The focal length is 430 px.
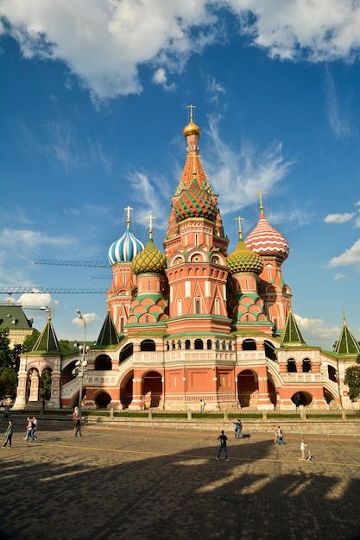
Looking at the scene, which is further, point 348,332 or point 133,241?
point 133,241

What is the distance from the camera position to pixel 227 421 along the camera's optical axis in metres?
29.5

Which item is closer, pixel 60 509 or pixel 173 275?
pixel 60 509

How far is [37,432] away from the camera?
2709cm

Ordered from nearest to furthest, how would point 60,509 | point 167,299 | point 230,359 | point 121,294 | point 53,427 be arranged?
1. point 60,509
2. point 53,427
3. point 230,359
4. point 167,299
5. point 121,294

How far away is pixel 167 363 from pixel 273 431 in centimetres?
1423

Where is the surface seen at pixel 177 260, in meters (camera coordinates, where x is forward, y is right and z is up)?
(42.50, -0.26, 0.98)

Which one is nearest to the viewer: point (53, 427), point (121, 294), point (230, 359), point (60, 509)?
point (60, 509)

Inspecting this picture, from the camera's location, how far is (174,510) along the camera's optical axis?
10547 millimetres

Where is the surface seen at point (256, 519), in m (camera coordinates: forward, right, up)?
(9.91, 1.77, -5.77)

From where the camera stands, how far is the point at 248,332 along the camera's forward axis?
41719 millimetres

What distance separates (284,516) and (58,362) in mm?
35649

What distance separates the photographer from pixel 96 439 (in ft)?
76.4

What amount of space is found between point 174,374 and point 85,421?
31.7 ft

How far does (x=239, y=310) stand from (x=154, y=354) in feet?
33.4

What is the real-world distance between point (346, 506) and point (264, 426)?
17737 mm

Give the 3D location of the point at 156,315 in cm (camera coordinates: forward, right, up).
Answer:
(4491, -244, -474)

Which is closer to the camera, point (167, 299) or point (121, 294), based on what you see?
point (167, 299)

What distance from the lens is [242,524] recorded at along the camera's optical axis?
960cm

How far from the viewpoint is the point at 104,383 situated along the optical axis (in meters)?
41.2

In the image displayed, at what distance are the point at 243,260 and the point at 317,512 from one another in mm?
37453

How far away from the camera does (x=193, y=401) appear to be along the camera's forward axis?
122 ft

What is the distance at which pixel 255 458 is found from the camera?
17.9m
